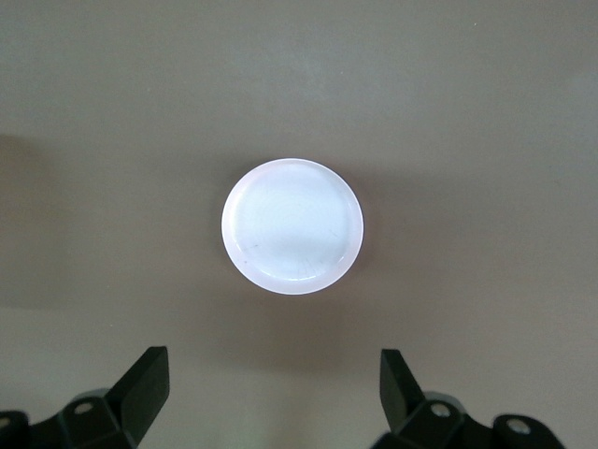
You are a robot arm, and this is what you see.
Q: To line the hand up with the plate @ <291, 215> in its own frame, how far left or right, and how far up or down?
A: right 0.1 centimeters and up 3.7 centimeters
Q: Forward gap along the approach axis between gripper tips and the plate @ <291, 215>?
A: 32.1 centimeters
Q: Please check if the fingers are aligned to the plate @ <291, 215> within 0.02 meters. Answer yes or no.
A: no
